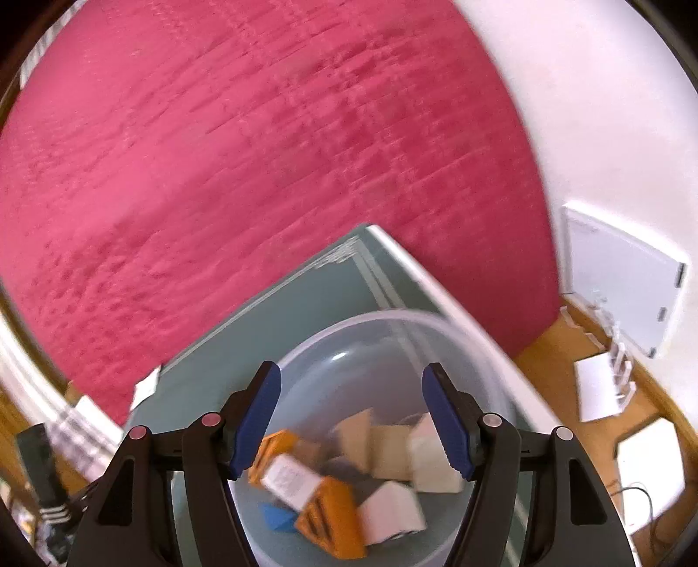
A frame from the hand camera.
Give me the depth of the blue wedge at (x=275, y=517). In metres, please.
It's roughly 0.131 metres from the lens.
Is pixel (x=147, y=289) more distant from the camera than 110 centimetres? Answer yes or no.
no
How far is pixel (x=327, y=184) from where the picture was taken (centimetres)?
Maybe 48.9 centimetres.
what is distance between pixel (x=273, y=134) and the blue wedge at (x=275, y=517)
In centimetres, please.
About 54.5 centimetres.
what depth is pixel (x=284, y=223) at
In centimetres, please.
The camera is 50.7 centimetres from pixel (x=284, y=223).
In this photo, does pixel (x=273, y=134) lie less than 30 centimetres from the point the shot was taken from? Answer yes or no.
no
